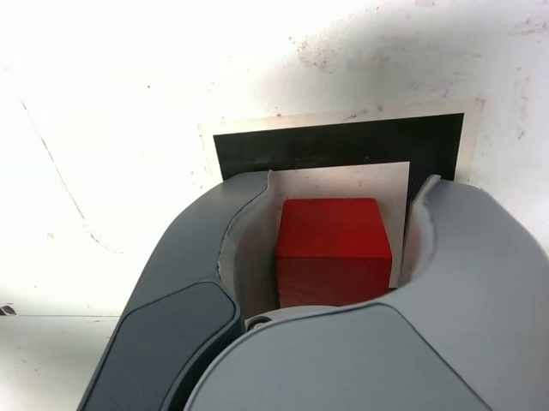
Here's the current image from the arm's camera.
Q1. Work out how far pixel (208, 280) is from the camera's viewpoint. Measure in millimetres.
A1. Pixel (208, 280) sits about 78 mm away.

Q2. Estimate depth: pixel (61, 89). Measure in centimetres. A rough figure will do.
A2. 14 cm, roughly.

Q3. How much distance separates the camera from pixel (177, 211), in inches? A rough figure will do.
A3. It's 6 in away.

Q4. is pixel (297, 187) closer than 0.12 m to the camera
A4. No.

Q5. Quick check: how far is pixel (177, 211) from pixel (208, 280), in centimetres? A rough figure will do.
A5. My estimate is 9 cm.

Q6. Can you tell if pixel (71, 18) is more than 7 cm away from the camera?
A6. Yes.

